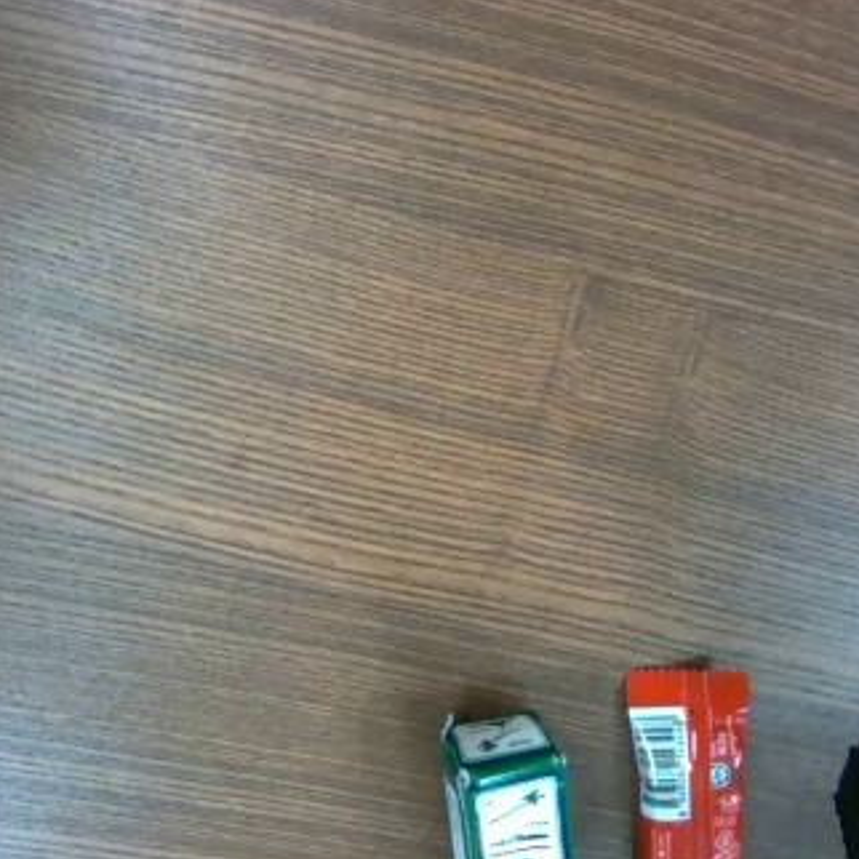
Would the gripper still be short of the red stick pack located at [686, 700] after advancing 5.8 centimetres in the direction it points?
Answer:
yes
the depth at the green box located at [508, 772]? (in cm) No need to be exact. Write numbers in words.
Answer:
twenty-two centimetres
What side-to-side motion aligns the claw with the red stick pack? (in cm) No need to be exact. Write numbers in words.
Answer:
eight centimetres right
